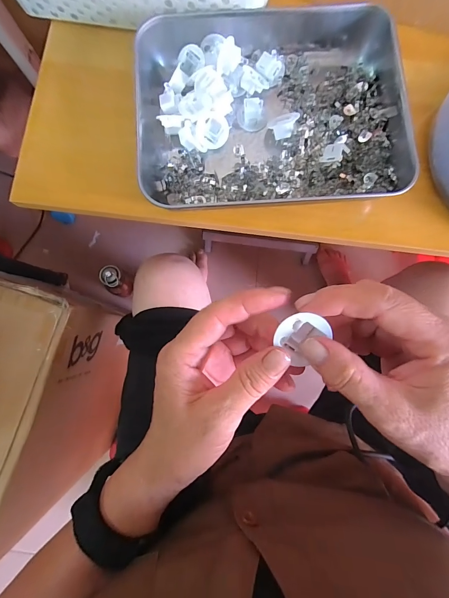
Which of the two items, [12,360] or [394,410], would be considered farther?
[12,360]

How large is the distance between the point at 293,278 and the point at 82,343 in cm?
56.0

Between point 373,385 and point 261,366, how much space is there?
5.7cm

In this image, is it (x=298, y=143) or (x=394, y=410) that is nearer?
(x=394, y=410)

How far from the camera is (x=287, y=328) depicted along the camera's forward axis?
17.0cm

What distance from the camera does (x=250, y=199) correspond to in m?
0.310

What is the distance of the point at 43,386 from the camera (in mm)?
359

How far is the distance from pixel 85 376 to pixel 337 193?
43.5 centimetres

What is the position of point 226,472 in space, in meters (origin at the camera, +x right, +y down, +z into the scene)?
(0.002, 0.149, 0.260)

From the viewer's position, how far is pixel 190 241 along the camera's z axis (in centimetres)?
81.4

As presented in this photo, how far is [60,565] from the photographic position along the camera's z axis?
0.649ft

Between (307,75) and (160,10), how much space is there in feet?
0.542

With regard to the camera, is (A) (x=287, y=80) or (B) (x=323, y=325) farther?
(A) (x=287, y=80)

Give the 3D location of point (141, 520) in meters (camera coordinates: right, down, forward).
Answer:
(-0.050, 0.133, 0.182)

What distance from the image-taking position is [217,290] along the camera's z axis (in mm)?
827

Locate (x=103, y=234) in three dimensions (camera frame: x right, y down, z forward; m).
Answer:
(-0.333, -0.179, 0.837)

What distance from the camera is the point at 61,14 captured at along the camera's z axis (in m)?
0.333

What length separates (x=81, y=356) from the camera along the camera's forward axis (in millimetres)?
429

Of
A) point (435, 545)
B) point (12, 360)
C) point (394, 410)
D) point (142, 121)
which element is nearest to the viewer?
point (394, 410)

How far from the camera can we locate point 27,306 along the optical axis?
368mm

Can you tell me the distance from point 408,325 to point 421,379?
2.8cm

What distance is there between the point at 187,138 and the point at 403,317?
0.855 ft

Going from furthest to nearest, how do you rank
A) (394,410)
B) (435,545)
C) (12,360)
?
(12,360)
(435,545)
(394,410)
